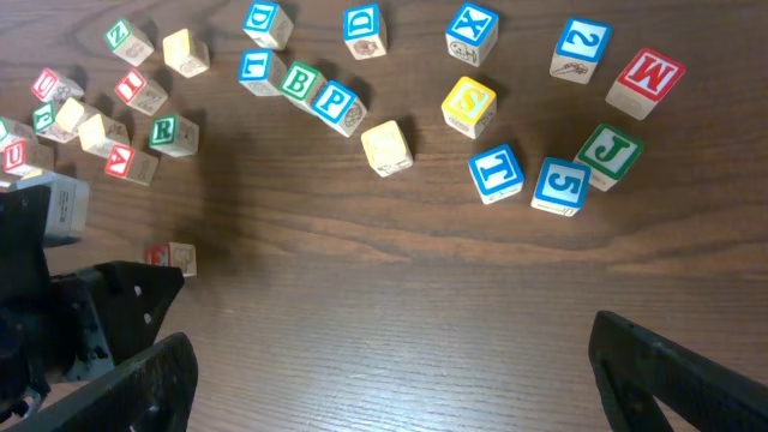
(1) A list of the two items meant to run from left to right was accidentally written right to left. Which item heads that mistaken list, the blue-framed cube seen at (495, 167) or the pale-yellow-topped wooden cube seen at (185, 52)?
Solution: The blue-framed cube
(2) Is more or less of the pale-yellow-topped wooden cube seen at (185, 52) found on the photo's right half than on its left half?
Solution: Less
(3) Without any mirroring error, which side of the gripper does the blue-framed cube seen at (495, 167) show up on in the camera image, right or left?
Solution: Right
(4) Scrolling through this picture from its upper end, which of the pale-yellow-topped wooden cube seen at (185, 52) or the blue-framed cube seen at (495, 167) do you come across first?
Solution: The pale-yellow-topped wooden cube
